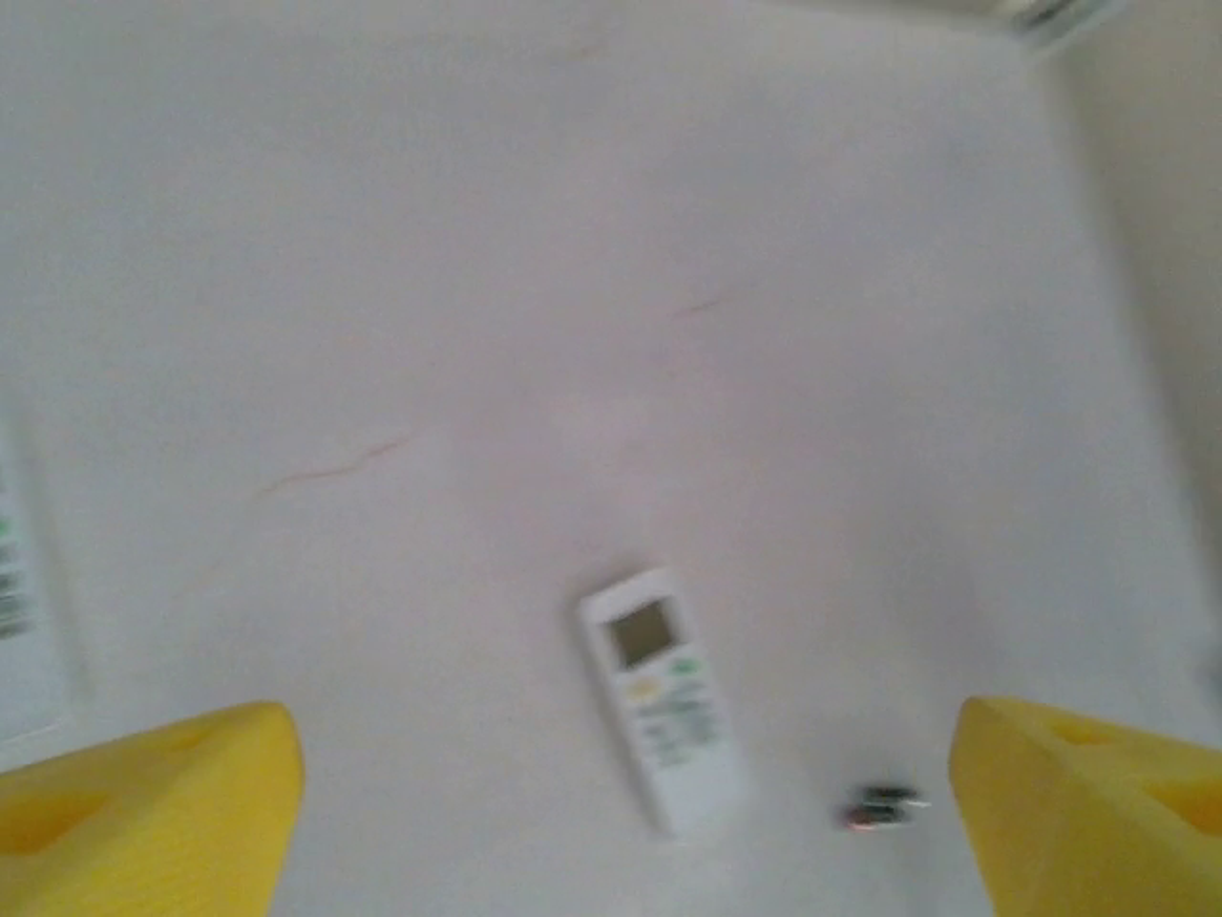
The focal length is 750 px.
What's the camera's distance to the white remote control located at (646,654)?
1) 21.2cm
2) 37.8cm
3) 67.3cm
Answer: 2) 37.8cm
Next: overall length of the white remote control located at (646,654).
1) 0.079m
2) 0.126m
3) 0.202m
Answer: 2) 0.126m
